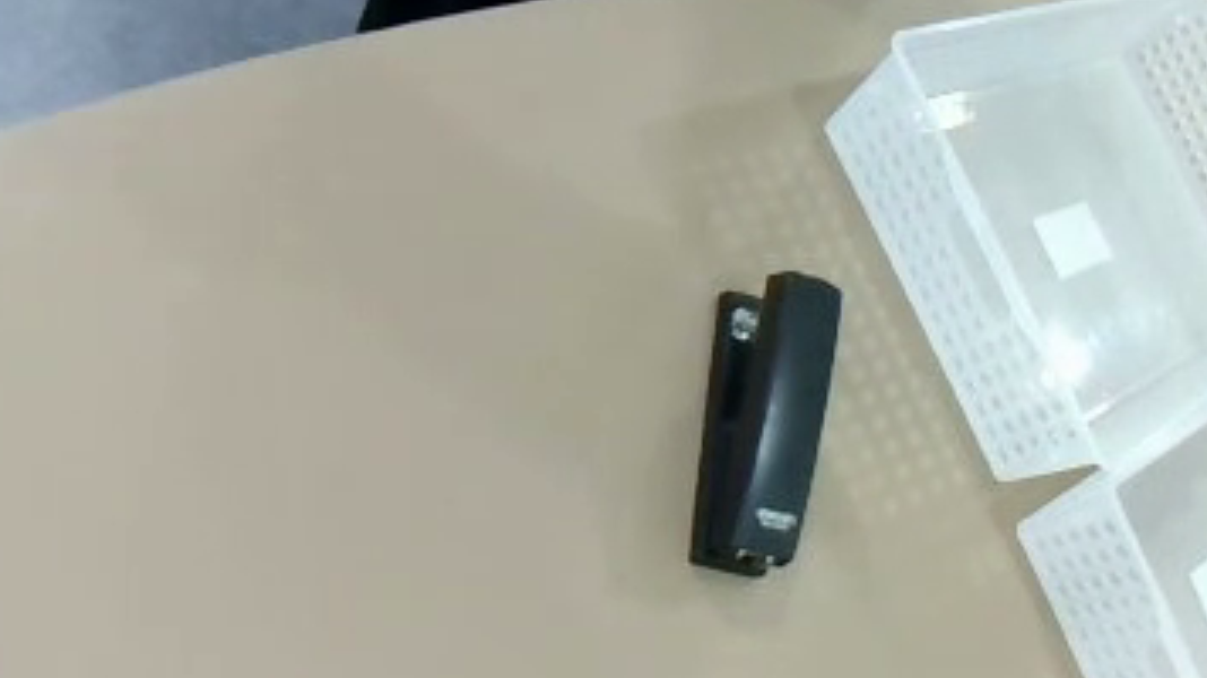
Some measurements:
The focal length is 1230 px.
Q1. Along whichever side is longest, how long is the black stapler at pixel [774, 347] (cm)?
A1. 11.7

Q2. What's the depth of the black stapler at pixel [774, 347] in this frame (cm)?
A2. 47.0

